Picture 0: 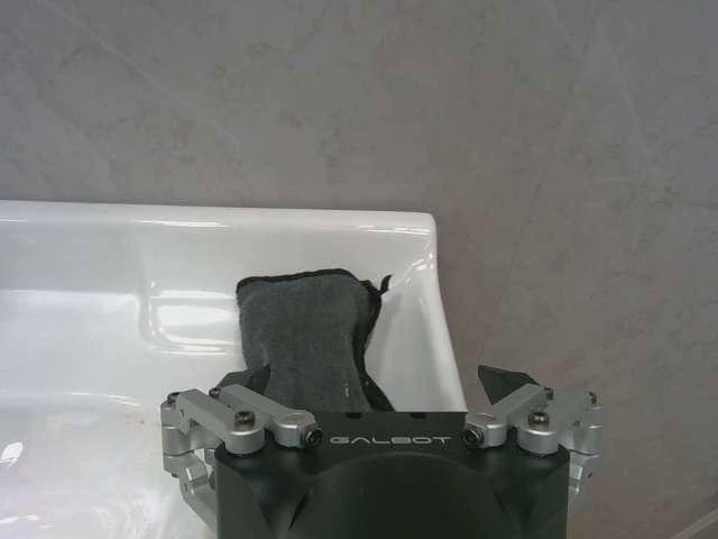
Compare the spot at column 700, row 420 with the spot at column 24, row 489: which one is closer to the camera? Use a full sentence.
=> Looking at the spot at column 700, row 420 and the spot at column 24, row 489, the camera sits closer to the spot at column 24, row 489.
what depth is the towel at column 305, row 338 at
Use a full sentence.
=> In camera coordinates, the towel at column 305, row 338 has a depth of 26.2 cm.
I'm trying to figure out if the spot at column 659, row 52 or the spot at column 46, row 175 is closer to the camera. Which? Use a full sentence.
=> Measured from the camera, the closer of the spot at column 659, row 52 and the spot at column 46, row 175 is the spot at column 659, row 52.
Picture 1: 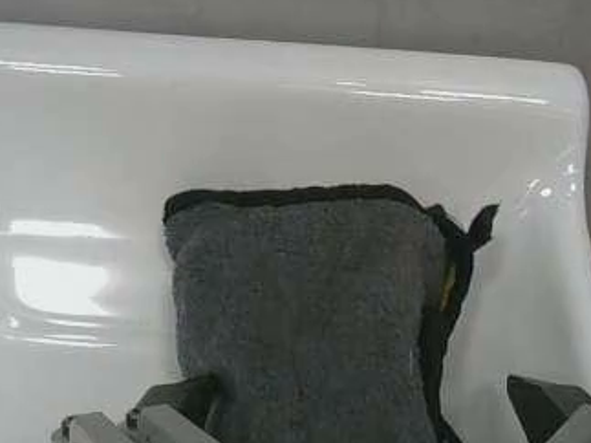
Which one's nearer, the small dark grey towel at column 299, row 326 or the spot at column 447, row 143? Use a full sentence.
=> Out of the small dark grey towel at column 299, row 326 and the spot at column 447, row 143, closest to the camera is the small dark grey towel at column 299, row 326.
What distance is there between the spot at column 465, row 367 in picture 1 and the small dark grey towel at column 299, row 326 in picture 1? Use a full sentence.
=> A string stretched from the spot at column 465, row 367 in picture 1 to the small dark grey towel at column 299, row 326 in picture 1 would measure 6.2 cm.
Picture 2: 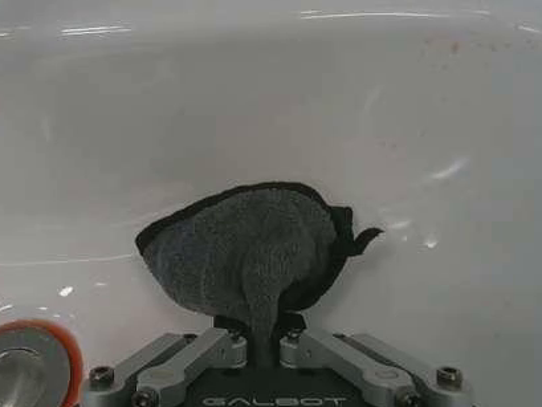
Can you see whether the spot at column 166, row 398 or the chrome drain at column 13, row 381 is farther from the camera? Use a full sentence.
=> Ranking the spot at column 166, row 398 and the chrome drain at column 13, row 381 by depth, the farther comes out as the chrome drain at column 13, row 381.
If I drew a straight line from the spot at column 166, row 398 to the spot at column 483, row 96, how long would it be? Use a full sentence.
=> A string stretched from the spot at column 166, row 398 to the spot at column 483, row 96 would measure 16.2 cm.
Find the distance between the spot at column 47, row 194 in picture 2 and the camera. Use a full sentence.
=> Looking through the camera, the spot at column 47, row 194 in picture 2 is about 23.6 cm away.
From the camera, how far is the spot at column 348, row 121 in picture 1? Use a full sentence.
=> The spot at column 348, row 121 in picture 1 sits 24.5 cm from the camera.
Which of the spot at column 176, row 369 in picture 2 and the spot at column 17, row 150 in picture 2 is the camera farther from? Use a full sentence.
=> Ranking the spot at column 176, row 369 in picture 2 and the spot at column 17, row 150 in picture 2 by depth, the farther comes out as the spot at column 17, row 150 in picture 2.
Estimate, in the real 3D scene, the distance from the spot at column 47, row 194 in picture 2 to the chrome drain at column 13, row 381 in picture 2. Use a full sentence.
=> Measured point to point, the spot at column 47, row 194 in picture 2 and the chrome drain at column 13, row 381 in picture 2 are 9.3 cm apart.
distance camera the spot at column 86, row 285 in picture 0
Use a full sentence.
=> The estimated depth of the spot at column 86, row 285 in picture 0 from the camera is 34.0 cm.
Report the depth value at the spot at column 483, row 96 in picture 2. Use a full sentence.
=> Relative to the camera, the spot at column 483, row 96 in picture 2 sits at a depth of 20.4 cm.
